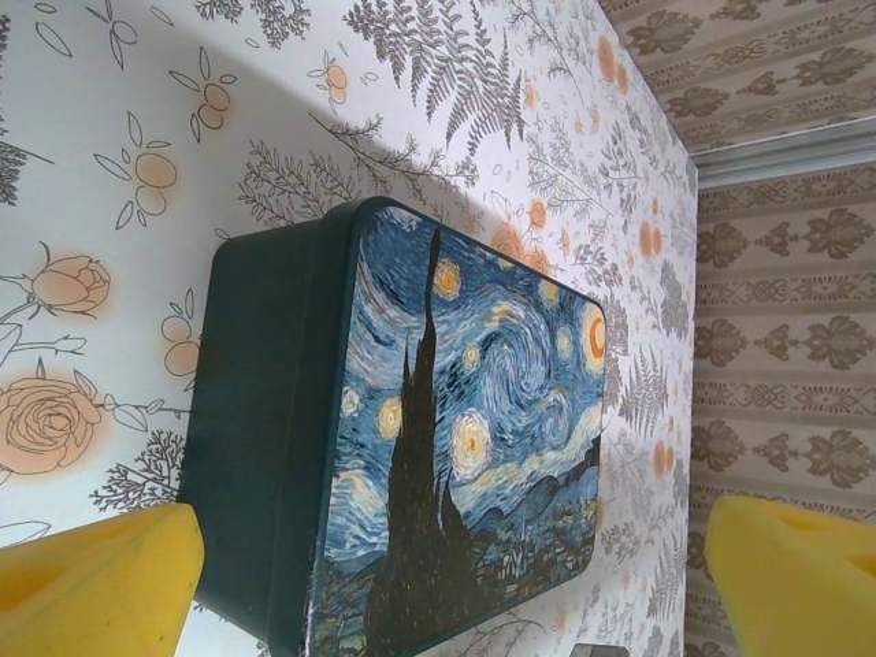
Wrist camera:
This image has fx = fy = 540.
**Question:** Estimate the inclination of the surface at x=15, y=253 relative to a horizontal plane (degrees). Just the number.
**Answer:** 0

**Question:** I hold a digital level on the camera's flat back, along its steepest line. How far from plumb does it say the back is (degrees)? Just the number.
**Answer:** 39

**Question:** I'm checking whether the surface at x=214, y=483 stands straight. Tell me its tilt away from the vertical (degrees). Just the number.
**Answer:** 2

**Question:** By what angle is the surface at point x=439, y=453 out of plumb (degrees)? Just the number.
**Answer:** 89

